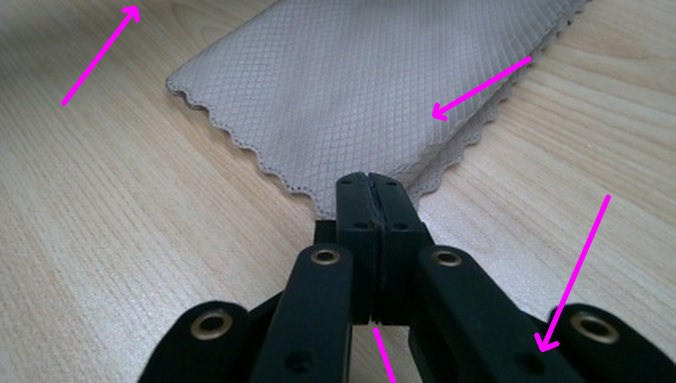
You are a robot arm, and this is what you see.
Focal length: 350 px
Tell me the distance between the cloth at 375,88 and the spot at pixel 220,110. 6.6cm
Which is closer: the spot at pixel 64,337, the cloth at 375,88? The spot at pixel 64,337
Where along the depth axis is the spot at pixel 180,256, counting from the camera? 11.5cm
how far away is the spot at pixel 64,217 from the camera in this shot 12.3cm
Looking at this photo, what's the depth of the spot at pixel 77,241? 11.8cm
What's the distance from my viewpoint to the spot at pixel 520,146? 13.2cm
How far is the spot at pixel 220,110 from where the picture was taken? 14.4cm
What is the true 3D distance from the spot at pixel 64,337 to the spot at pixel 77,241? 3.2cm
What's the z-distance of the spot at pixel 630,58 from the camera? 15.5cm
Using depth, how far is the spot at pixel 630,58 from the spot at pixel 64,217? 24.2cm
